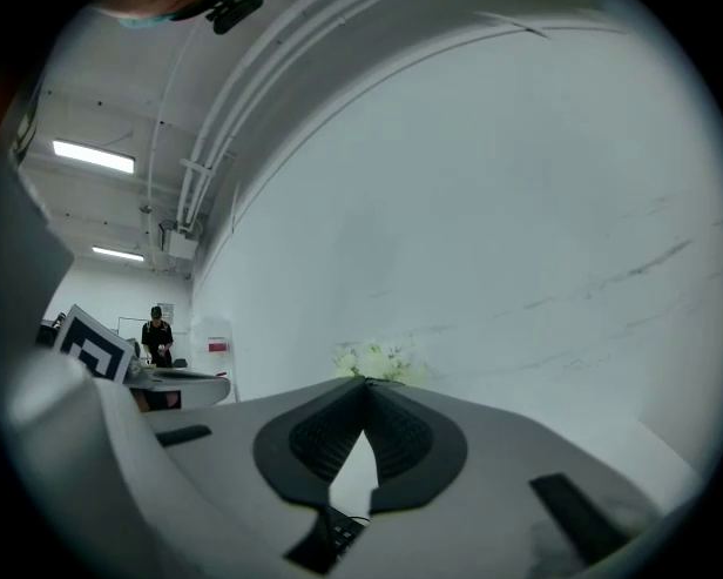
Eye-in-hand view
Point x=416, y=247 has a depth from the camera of 45cm.
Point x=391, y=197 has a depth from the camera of 52cm.
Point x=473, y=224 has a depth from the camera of 37cm.
